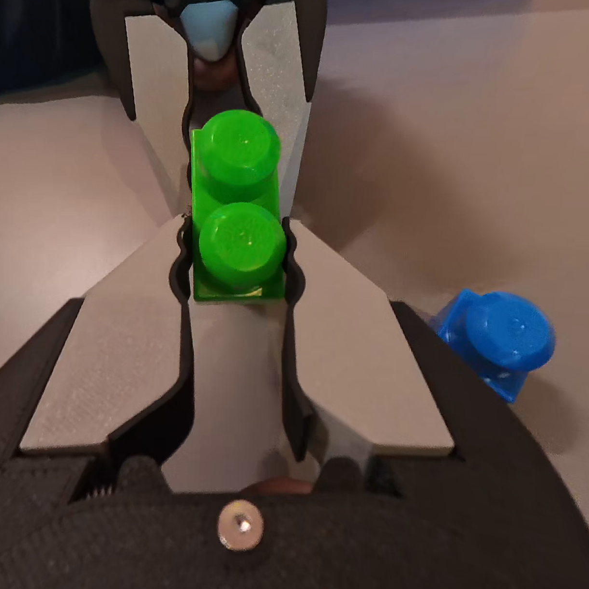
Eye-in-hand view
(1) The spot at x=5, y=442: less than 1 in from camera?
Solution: No.
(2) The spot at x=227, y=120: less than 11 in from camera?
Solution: Yes.
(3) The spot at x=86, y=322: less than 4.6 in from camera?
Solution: Yes.
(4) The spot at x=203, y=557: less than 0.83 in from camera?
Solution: No.
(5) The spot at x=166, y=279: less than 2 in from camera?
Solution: No.
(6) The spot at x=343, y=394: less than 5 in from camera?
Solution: Yes.
